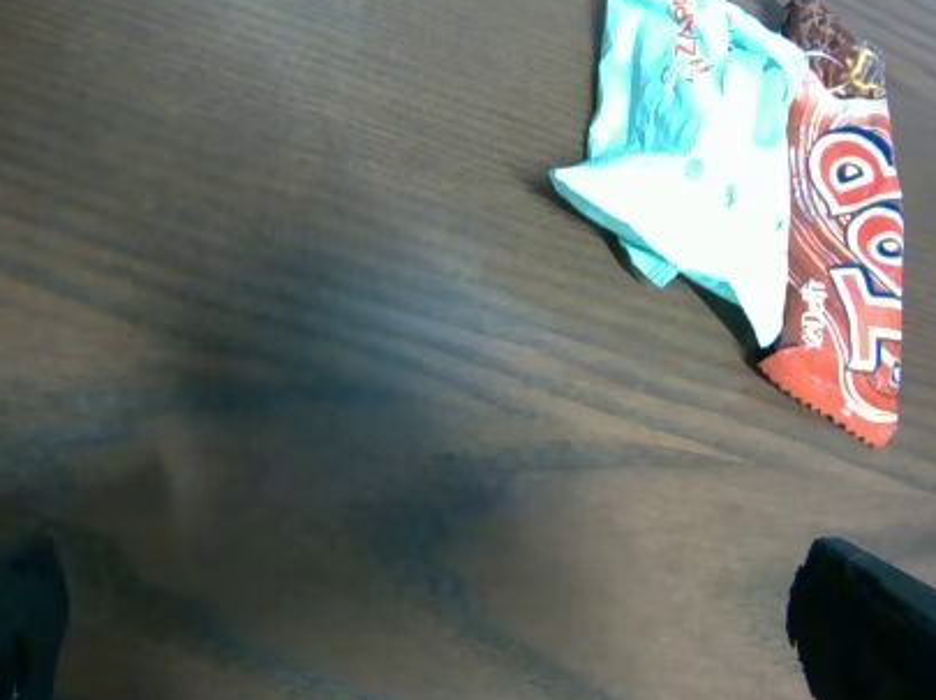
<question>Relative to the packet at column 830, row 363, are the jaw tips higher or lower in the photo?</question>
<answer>lower</answer>
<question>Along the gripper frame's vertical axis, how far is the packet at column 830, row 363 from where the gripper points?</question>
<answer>42 mm down</answer>
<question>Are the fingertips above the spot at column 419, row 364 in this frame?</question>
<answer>no</answer>
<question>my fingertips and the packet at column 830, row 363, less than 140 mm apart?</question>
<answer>no</answer>
